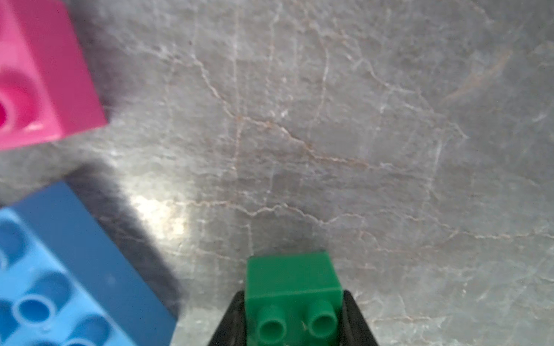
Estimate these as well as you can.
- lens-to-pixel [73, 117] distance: 6.3cm
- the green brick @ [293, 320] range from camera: 8.2cm
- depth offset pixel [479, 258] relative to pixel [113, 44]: 3.6cm
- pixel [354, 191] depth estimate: 9.2cm
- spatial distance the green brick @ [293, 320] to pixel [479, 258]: 9.0cm
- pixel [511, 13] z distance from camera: 7.8cm
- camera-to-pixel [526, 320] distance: 12.3cm
